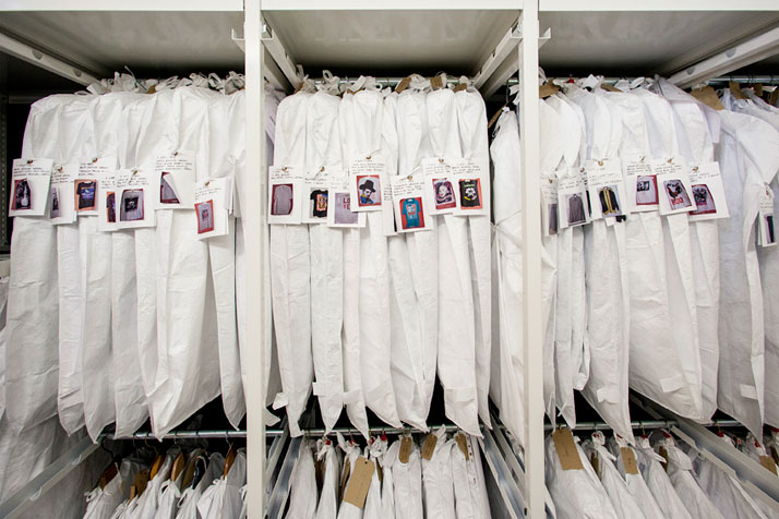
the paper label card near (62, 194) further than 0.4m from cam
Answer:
Yes.
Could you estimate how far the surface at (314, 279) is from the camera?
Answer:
0.895m.
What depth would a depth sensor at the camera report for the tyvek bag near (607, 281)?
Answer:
0.906m.
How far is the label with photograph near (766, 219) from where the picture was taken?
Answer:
0.911m.
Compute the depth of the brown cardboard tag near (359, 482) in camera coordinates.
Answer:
0.980m.
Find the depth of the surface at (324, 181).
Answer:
0.888m.
